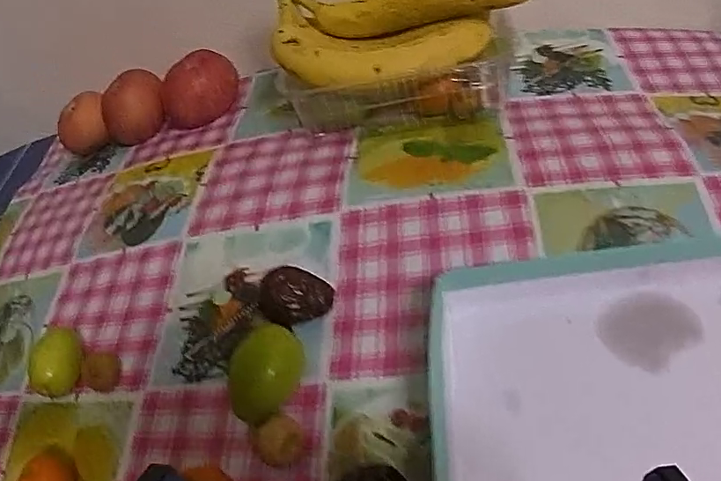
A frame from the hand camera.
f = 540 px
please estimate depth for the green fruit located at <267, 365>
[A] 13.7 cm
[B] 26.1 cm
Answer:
B
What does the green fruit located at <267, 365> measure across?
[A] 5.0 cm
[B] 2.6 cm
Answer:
A
